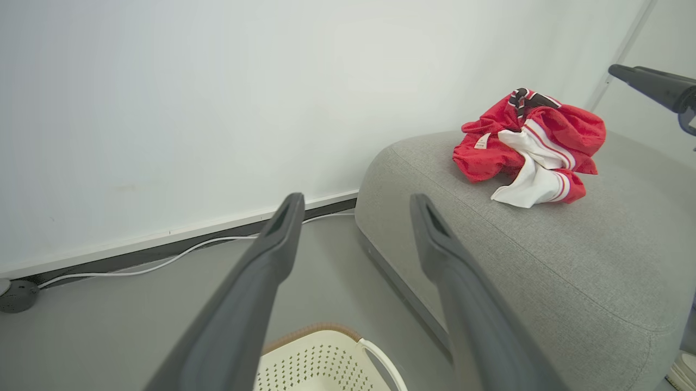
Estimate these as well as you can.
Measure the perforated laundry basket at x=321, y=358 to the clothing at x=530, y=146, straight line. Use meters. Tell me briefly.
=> ~0.452 m
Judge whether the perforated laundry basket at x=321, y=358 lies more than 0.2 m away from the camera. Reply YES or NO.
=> YES.
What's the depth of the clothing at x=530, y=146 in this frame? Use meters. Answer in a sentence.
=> The depth is 0.382 m.
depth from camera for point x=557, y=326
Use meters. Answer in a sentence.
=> The depth is 0.306 m.
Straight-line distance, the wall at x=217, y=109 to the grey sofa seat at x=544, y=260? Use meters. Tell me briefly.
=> Roughly 0.560 m.
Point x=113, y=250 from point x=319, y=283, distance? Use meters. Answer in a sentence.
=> My estimate is 0.417 m.
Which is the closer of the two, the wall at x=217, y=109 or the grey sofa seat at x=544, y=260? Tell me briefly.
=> the grey sofa seat
